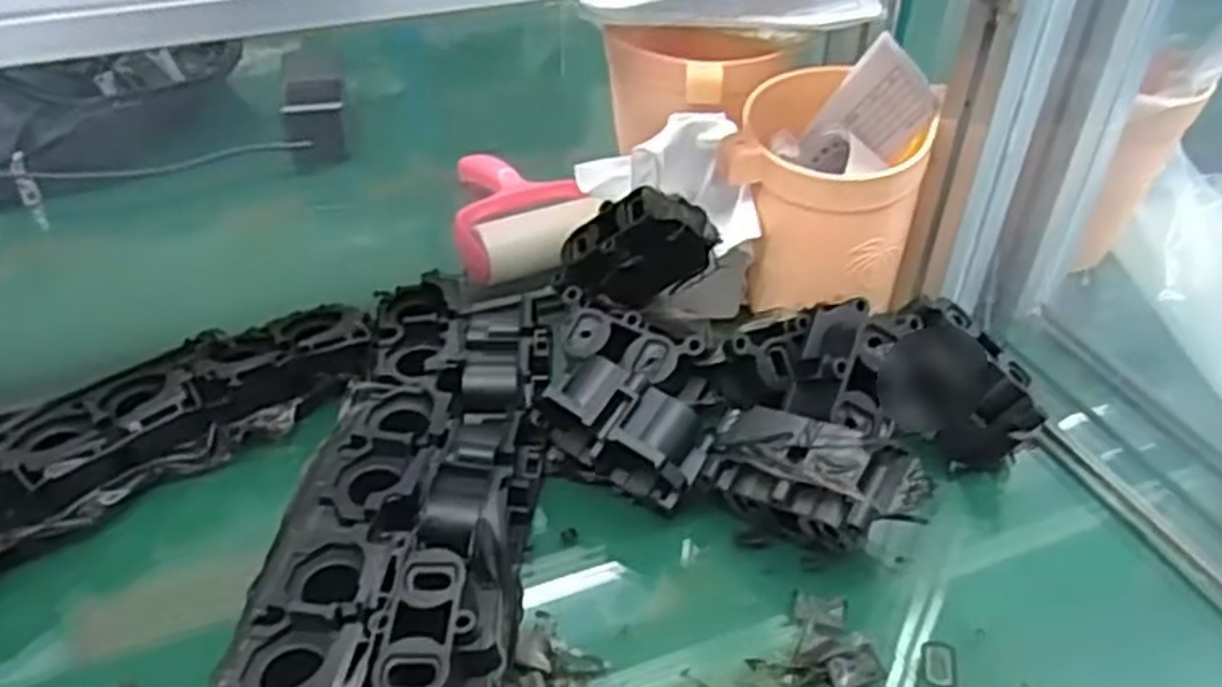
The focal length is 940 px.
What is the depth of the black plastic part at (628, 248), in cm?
58.8
